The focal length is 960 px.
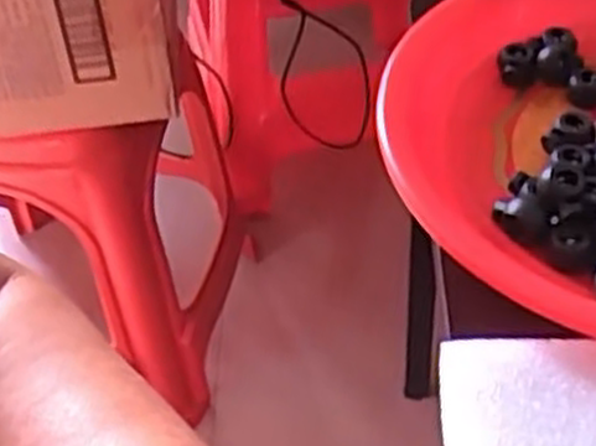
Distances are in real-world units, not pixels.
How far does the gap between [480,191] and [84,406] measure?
21.2 centimetres

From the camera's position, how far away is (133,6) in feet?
2.595

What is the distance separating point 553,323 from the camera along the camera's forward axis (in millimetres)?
314

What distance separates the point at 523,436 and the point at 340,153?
3.131 feet

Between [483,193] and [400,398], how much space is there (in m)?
0.790

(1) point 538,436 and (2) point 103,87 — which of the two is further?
(2) point 103,87

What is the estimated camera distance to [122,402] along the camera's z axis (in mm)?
307

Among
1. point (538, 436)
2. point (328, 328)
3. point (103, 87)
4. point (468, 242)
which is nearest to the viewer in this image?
point (538, 436)

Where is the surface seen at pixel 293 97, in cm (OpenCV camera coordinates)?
(-0.6, -16.3, 122.7)

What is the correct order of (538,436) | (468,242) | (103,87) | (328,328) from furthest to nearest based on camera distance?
(328,328) > (103,87) > (468,242) > (538,436)

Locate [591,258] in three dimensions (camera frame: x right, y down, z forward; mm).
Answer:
(105, 13, 340)

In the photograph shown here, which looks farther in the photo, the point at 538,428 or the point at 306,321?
the point at 306,321

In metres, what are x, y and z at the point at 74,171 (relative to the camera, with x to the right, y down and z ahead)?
(-0.211, -0.050, 0.920)

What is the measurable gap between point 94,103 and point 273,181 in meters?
0.500

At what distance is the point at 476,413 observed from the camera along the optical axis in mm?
305

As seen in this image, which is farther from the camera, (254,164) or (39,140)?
(254,164)

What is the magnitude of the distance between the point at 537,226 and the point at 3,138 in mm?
631

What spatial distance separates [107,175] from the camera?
929 millimetres

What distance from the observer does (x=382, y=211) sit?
48.93 inches

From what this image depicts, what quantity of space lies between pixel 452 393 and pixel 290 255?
3.287ft

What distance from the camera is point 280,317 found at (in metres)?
1.294

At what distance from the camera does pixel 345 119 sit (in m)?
1.207

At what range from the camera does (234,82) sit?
4.183ft
